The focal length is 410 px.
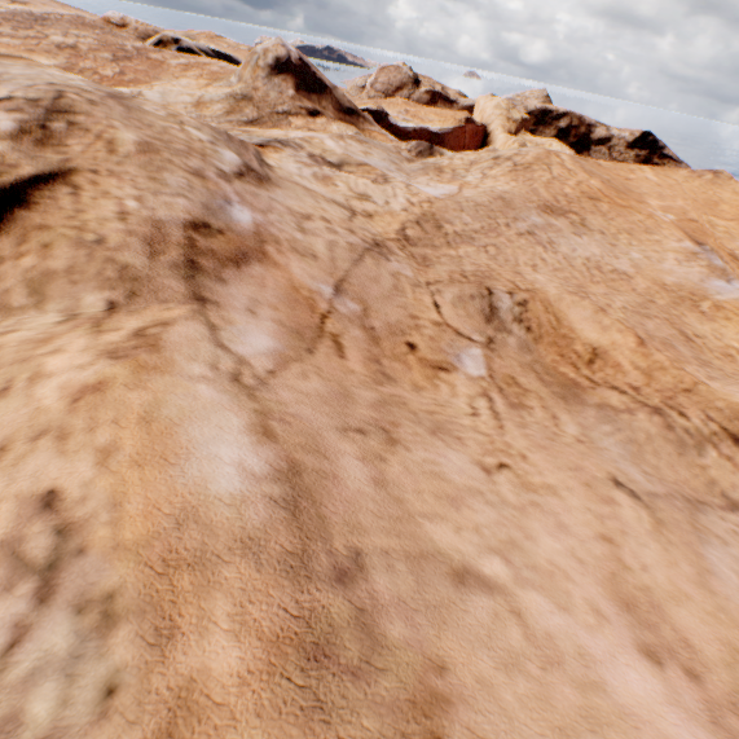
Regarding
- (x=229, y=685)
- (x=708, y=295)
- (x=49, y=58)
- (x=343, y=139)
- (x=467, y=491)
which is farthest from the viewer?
(x=49, y=58)

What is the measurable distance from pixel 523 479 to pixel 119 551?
2826 millimetres

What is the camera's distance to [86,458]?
2080 mm

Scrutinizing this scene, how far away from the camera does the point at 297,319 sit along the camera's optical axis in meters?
4.34

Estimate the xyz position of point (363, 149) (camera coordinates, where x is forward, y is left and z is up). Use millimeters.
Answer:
(11838, 163, 6269)

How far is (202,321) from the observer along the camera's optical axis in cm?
341

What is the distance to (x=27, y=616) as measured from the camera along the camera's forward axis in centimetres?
165

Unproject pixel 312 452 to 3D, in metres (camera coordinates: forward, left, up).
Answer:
(2.49, 0.34, -0.50)

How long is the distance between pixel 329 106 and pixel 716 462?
67.5 ft

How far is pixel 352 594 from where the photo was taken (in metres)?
1.74

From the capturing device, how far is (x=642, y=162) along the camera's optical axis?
158 ft

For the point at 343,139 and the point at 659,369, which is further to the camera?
the point at 343,139

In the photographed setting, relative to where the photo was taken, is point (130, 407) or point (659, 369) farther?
point (659, 369)

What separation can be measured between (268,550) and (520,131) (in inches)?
1978

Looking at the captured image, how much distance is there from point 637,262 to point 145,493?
9608 millimetres

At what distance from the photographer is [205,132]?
6.69m

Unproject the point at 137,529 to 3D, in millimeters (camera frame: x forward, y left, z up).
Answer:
(1862, 1019, -709)

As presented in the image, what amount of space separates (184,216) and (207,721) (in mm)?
4402

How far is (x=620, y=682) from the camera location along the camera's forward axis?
5.91 feet

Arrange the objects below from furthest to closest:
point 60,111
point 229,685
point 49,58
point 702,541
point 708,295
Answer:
point 49,58 > point 708,295 > point 60,111 > point 702,541 > point 229,685

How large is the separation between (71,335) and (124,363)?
0.82 metres

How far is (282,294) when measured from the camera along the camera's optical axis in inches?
177

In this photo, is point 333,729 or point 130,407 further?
point 130,407
